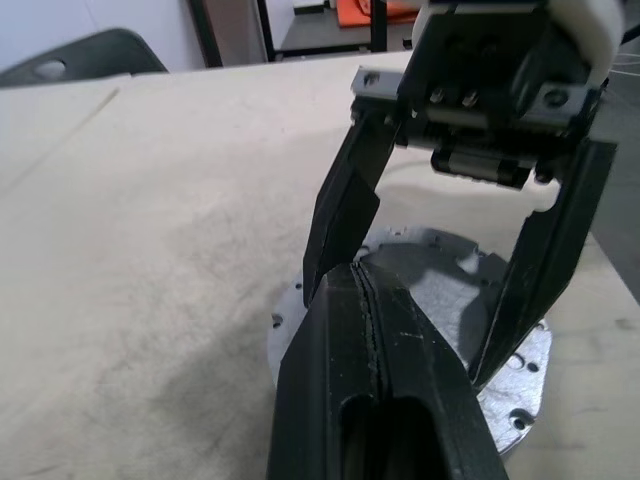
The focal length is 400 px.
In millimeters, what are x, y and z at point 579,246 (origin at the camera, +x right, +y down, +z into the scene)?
(68, 2, 102)

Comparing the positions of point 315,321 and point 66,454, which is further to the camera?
point 66,454

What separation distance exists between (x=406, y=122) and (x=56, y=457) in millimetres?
171

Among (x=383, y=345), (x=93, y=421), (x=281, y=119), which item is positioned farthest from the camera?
(x=281, y=119)

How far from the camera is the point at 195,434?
13.7 cm

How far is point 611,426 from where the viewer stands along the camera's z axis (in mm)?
127

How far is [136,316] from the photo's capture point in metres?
0.18

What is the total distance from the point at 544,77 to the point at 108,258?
21.8 centimetres

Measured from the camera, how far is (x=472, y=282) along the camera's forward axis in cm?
13.5

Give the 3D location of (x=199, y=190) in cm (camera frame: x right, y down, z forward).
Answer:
(-8.0, -3.3, 26.0)

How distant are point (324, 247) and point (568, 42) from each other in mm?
94

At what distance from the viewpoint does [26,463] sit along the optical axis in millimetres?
137

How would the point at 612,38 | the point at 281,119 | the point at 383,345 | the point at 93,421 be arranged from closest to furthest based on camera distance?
the point at 383,345, the point at 612,38, the point at 93,421, the point at 281,119

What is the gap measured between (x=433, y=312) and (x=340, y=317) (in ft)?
0.22

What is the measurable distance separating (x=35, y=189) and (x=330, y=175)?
0.26m

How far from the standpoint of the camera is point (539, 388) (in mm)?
114

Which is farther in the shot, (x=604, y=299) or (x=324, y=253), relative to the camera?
(x=604, y=299)

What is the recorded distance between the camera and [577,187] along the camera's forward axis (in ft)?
0.34

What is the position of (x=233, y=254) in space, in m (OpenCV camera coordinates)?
(-0.046, 0.007, 0.209)

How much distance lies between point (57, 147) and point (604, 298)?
1.327ft

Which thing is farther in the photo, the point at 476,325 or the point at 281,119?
the point at 281,119

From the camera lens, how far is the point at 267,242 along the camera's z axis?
0.21 metres

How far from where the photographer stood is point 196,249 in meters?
0.21
